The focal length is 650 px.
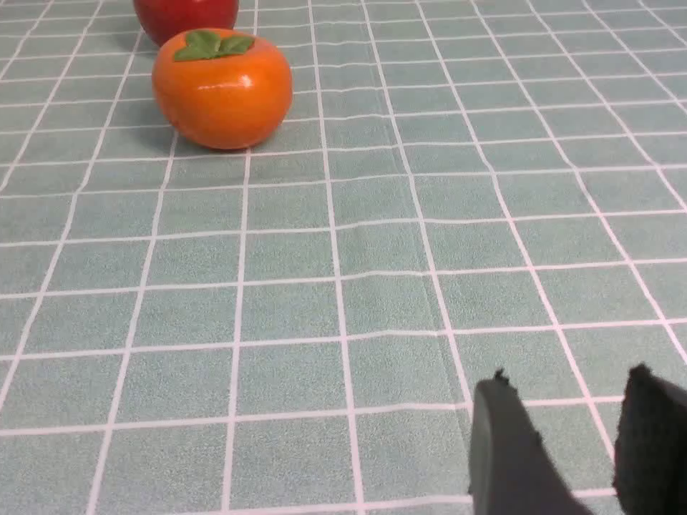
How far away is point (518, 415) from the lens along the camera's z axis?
9.7 cm

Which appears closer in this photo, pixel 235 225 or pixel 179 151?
pixel 235 225

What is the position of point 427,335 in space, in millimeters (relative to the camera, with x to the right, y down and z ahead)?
(37, 35, 289)

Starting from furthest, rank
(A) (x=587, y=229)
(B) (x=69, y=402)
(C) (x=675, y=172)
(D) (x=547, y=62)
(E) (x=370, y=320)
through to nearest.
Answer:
(D) (x=547, y=62) > (C) (x=675, y=172) > (A) (x=587, y=229) > (E) (x=370, y=320) > (B) (x=69, y=402)

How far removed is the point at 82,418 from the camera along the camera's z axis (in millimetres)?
257

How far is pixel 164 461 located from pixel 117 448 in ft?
0.07

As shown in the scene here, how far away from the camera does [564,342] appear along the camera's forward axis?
28.6cm

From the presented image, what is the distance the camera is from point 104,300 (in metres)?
0.31

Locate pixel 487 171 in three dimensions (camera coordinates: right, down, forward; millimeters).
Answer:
(84, -51, 387)

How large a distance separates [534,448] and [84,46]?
0.54m

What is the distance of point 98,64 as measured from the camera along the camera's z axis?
19.81 inches

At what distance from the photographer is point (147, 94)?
0.47m

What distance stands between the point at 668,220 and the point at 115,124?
34.0 cm

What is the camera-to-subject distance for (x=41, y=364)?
277 millimetres

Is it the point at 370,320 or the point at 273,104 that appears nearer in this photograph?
the point at 370,320

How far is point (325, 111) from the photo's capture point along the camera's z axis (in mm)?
445

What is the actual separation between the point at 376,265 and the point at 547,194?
4.48 inches

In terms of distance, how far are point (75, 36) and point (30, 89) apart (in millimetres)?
94

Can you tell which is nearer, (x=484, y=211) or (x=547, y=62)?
(x=484, y=211)

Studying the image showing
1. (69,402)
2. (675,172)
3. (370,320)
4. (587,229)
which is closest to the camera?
(69,402)

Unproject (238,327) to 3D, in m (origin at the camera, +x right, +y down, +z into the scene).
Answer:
(-0.048, 0.032, 0.293)

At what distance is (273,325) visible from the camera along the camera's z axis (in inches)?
11.60

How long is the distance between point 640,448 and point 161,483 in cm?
18.1
